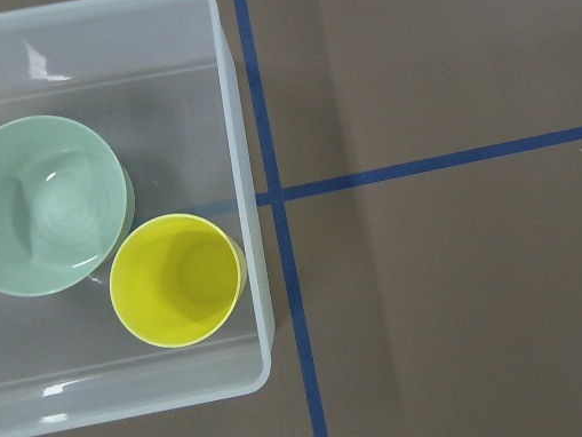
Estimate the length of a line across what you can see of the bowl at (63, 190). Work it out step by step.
Actual size ~ 12.4 cm
Edge pixels: (63, 118), (63, 288)
Apparent size = 288 - 118 = 170 px
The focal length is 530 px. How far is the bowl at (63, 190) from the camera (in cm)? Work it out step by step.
Depth = focal length * actual size / apparent size = 530 * 12.4 / 170 = 38.7 cm
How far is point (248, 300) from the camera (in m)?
0.396
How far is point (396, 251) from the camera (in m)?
0.405
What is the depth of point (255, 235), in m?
0.347
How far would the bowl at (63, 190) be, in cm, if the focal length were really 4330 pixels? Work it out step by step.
Depth = focal length * actual size / apparent size = 4330 * 12.4 / 170 = 315.8 cm
